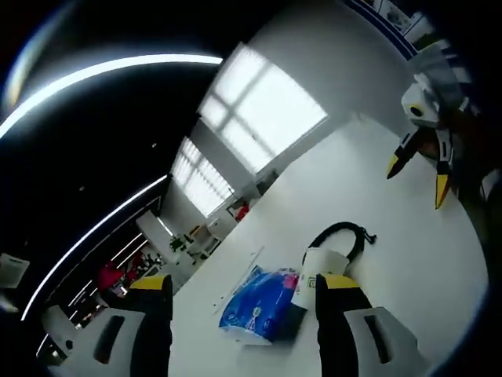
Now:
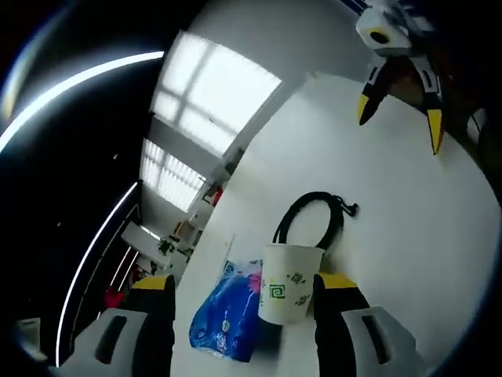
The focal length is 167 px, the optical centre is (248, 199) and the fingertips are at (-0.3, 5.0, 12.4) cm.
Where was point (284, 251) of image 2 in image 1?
[326, 254]
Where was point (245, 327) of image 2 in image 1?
[277, 313]
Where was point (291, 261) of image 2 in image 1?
[327, 262]
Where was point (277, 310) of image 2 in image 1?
[310, 297]
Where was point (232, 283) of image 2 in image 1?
[270, 278]
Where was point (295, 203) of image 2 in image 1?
[327, 229]
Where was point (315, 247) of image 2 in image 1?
[346, 257]
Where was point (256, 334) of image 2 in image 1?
[284, 319]
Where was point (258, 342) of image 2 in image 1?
[284, 325]
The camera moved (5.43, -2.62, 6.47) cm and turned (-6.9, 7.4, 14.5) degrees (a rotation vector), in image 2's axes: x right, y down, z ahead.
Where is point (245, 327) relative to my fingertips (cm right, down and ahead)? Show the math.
In image 1: (277, 313)
Lens distortion: too large to triangulate
Depth ~ 15.7 cm
Right of the camera ~ -0.3 cm
Down from the camera ~ 15.4 cm
From the fingertips = (right, down, depth) - fingertips = (-0.3, 15.4, 15.7) - (-0.3, 5.0, 12.4) = (0.0, 10.4, 3.3) cm
Would the fingertips close on that exact spot? no
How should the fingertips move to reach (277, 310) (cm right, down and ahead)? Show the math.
In image 1: (310, 297)
Lens distortion: large, but it mostly cancels out here
With the camera's turn undone = (310, 297) rotated by (6.9, -7.4, -14.5) degrees = (302, 254)
Parallax in y = 254 - 310 = -56 px
Pixels from centre = 254 - 199 = 55 px
Depth = (focal length * move down - pixels from centre * move ahead) / parallax = (167 * (-2.62) - 55 * 6.47) / (-56) = (-437.54 - 355.85) / (-56) = -793.39 / (-56) = 14.2 cm
Right of the camera ~ 3.0 cm
Down from the camera ~ 11.4 cm
From the fingertips = (right, down, depth) - fingertips = (3.0, 11.4, 14.2) - (-0.3, 5.0, 12.4) = (3.3, 6.4, 1.8) cm
Would the fingertips close on that exact spot? no
